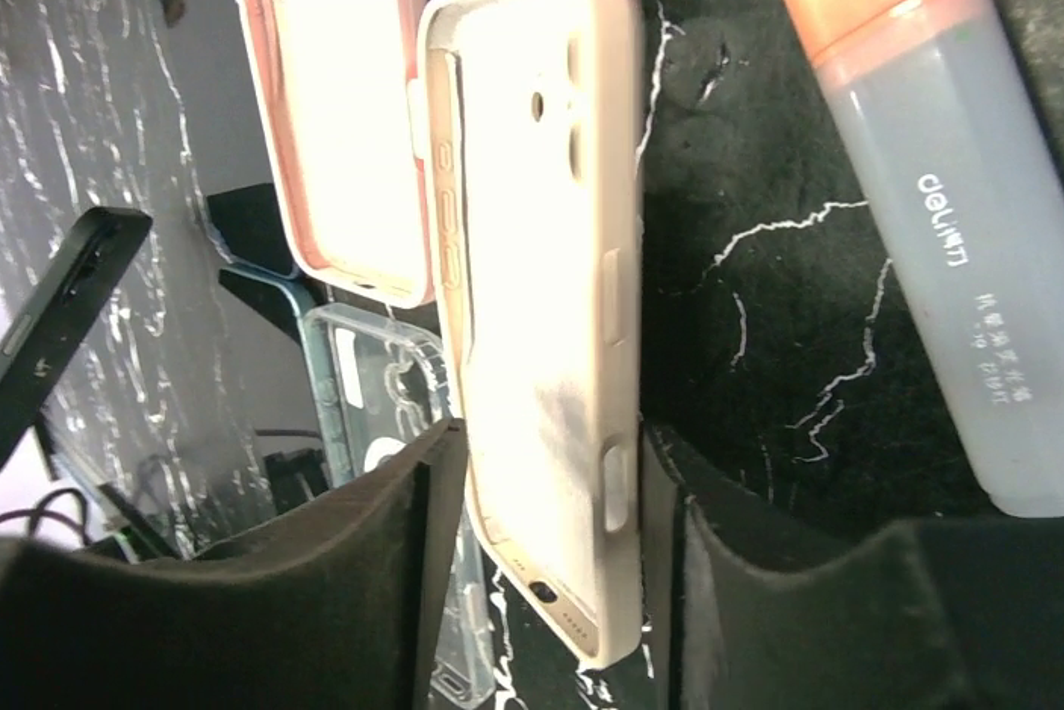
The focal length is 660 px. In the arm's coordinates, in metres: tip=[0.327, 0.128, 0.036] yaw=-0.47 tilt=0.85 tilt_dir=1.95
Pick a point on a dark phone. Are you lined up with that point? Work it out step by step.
Dark phone: pixel (106, 236)
Spot straight below the gripper: (559, 424)
Gap right in the picture ≈ -0.215 m
Gap up in the picture ≈ 0.024 m
Picture right, in the arm's axes = (cos(yaw), sin(yaw)) = (cos(-0.47), sin(-0.47)) = (0.892, -0.453)
Picture up, in the arm's axes = (-sin(yaw), cos(yaw)) = (0.453, 0.892)
Move = gap right × picture right + gap up × picture up = -0.215 × (0.892, -0.453) + 0.024 × (0.453, 0.892) = (-0.181, 0.119) m
Goal = tip + move = (0.327, 0.128) + (-0.181, 0.119) = (0.146, 0.247) m
Length of the move = √((-0.181)² + 0.119²) = 0.217 m
Lined up (within 0.02 m)? 0.217 ≥ 0.02, so no
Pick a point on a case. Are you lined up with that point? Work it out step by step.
Case: pixel (329, 35)
Spot straight below the gripper: (559, 424)
Gap right in the picture ≈ -0.096 m
Gap up in the picture ≈ 0.089 m
Picture right, in the arm's axes = (cos(yaw), sin(yaw)) = (cos(-0.47), sin(-0.47)) = (0.892, -0.453)
Picture up, in the arm's axes = (-sin(yaw), cos(yaw)) = (0.453, 0.892)
Move = gap right × picture right + gap up × picture up = -0.096 × (0.892, -0.453) + 0.089 × (0.453, 0.892) = (-0.045, 0.123) m
Goal = tip + move = (0.327, 0.128) + (-0.045, 0.123) = (0.282, 0.251) m
Length of the move = √((-0.045)² + 0.123²) = 0.131 m
Lined up (within 0.02 m)? 0.131 ≥ 0.02, so no
